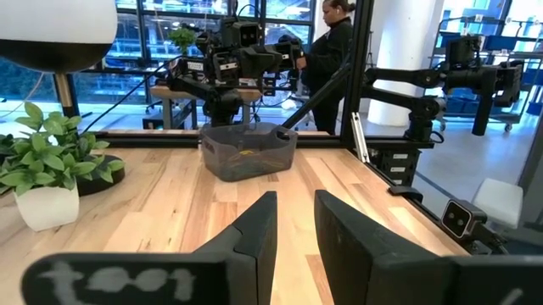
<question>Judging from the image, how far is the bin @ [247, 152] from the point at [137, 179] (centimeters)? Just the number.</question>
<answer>23.0</answer>
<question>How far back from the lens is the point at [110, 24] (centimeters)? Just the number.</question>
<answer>44.9</answer>
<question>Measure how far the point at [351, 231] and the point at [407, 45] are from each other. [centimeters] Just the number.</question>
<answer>393.0</answer>
